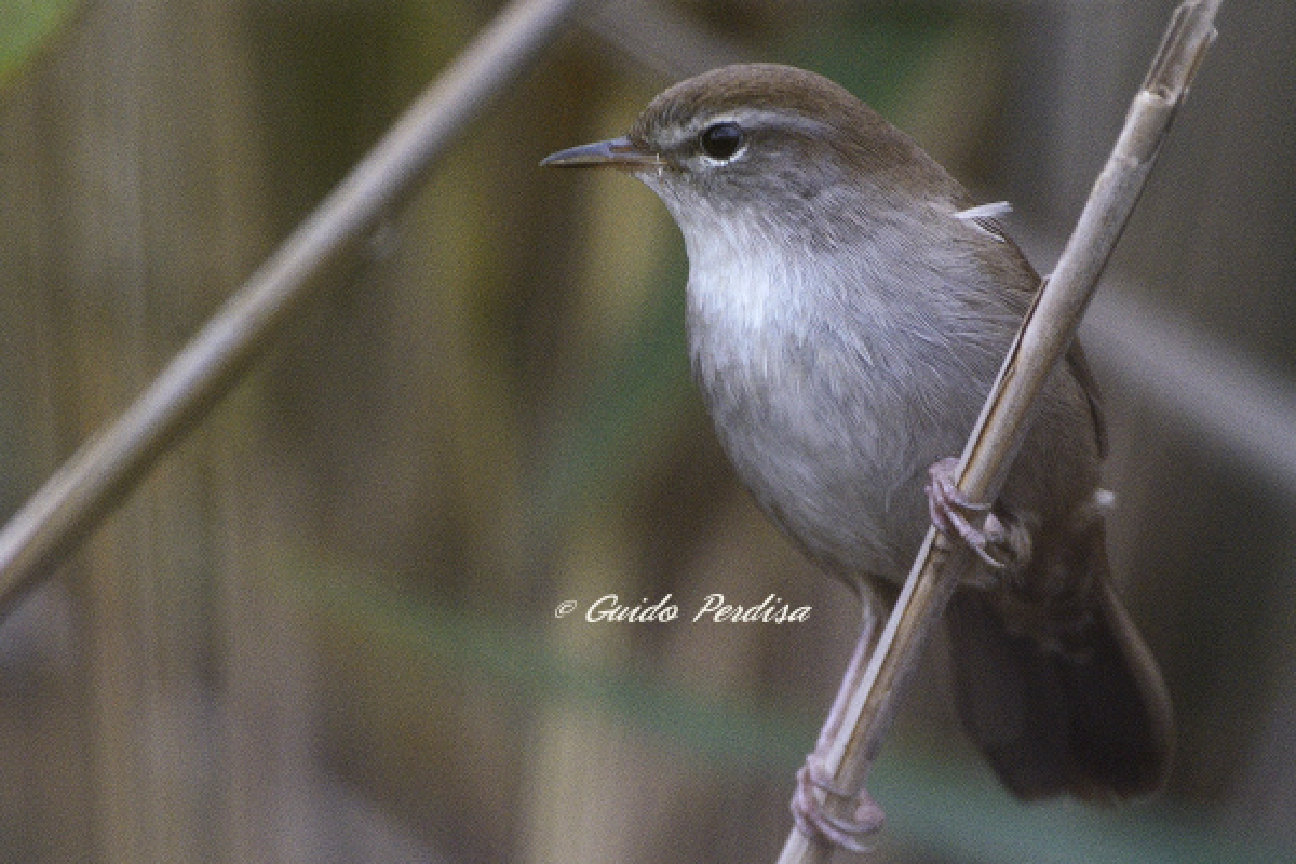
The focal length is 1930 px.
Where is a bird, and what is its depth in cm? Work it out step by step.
Pixel: (886, 413)
Endpoints: (711, 76), (1113, 795)
Span in pixels = sqrt((1113 - 711)**2 + (795 - 76)**2) = 824 px
Real span ~ 10.5 cm
Depth = focal length * real span / span in pixels = 1930 * 10.5 / 824 = 24.6 cm
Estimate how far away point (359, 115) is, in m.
0.277
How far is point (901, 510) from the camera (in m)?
0.252
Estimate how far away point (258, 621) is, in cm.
28.7
